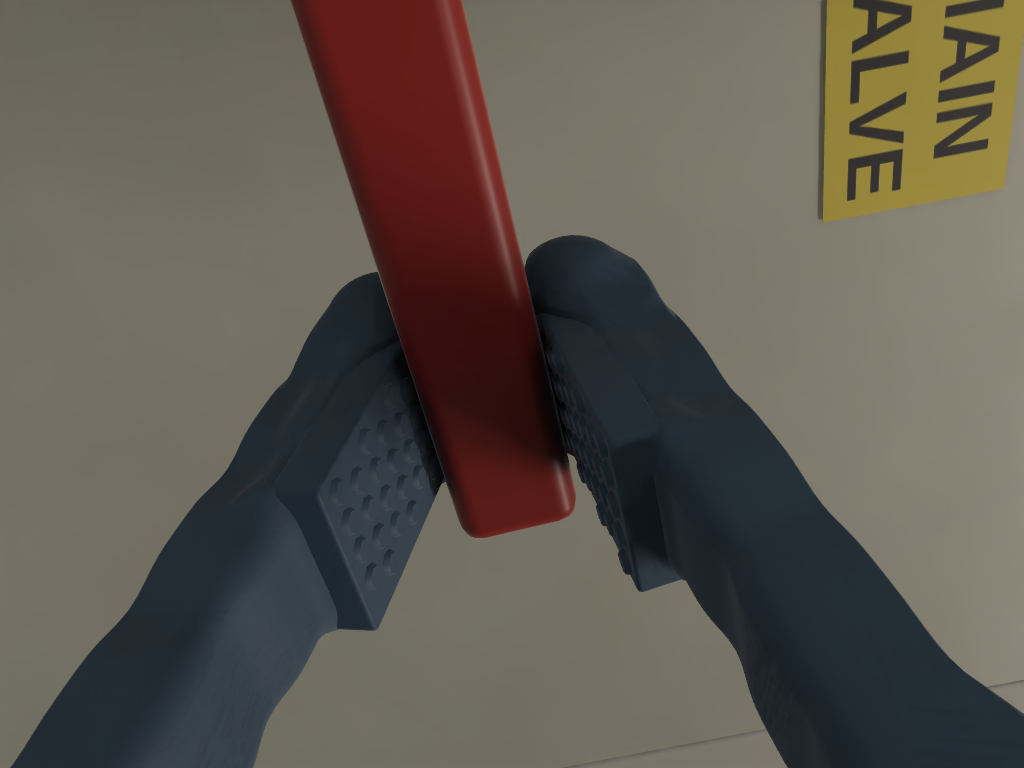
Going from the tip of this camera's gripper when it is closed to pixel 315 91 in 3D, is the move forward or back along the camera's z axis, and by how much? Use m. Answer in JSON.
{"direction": "forward", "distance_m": 0.052}

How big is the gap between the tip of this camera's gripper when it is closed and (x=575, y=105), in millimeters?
79

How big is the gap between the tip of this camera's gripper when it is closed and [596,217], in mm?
81

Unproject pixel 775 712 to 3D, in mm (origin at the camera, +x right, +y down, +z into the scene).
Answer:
(22, 27, 80)

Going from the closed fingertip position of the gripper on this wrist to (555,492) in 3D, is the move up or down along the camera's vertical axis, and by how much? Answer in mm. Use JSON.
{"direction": "down", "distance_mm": 19}

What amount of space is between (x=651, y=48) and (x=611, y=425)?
0.117 m

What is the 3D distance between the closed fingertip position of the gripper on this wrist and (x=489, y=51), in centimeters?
7.8

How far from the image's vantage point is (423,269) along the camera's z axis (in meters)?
0.107

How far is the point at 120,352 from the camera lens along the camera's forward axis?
0.213 meters

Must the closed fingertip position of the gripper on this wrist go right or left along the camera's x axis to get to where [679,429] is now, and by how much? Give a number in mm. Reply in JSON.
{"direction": "right", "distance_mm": 19}

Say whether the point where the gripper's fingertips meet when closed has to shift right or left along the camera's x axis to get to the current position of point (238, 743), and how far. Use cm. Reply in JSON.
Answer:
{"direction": "left", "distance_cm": 2.3}

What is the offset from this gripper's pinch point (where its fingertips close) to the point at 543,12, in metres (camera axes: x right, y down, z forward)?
(0.008, -0.064, 0.049)

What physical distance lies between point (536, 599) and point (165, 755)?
189 mm

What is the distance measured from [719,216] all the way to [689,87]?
29 millimetres

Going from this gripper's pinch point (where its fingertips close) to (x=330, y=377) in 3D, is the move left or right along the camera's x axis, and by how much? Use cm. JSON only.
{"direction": "left", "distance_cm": 1.9}

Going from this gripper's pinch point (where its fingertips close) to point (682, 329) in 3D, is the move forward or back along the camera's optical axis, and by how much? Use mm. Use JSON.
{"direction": "back", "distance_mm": 25}

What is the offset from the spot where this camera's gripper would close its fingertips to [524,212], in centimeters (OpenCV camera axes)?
(0.5, -3.1, 7.0)

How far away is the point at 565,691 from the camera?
0.943 ft

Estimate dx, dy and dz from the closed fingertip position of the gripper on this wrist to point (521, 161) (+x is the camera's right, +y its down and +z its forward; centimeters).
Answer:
(0.4, -4.0, 6.4)

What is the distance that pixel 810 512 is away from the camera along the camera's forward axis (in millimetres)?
85
